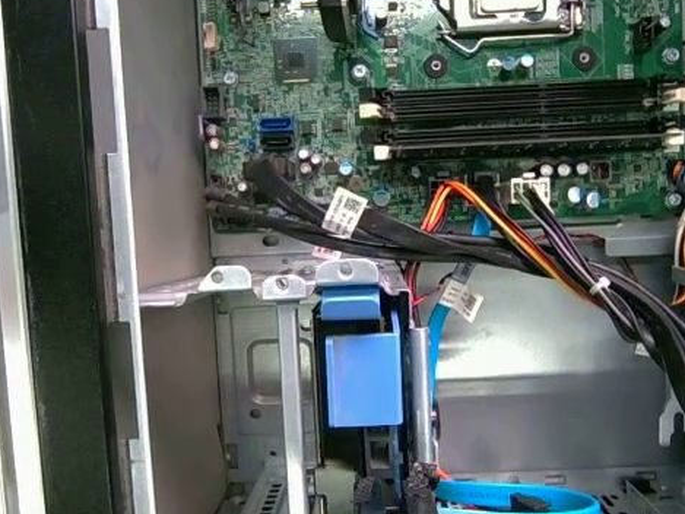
<question>How far is the spot at (x=427, y=463) from where the picture was taken in cm? A rough figure will do. Number only.</question>
<answer>17</answer>
<question>How far is the spot at (x=3, y=425) from where the picture was taken in cm? A rough figure will do. Number only.</question>
<answer>33</answer>
<question>How far is the spot at (x=536, y=437) from where the picture was taken in cm? A rough figure will do. Number only.</question>
<answer>32</answer>
<question>How far is the spot at (x=159, y=400) from where the picture was taken in cm? A rough figure will do. Number only.</question>
<answer>23</answer>
<question>How far is the spot at (x=249, y=497) from where the picture was taken in cm? A rough figure will do. Number only.</question>
<answer>31</answer>
<question>How far is the spot at (x=85, y=162) from where the picture was taken in cm? A rough figure will do. Number only.</question>
<answer>15</answer>
<question>The spot at (x=215, y=221): more than 60cm from the lens or not? Answer yes or no.</question>
<answer>no</answer>
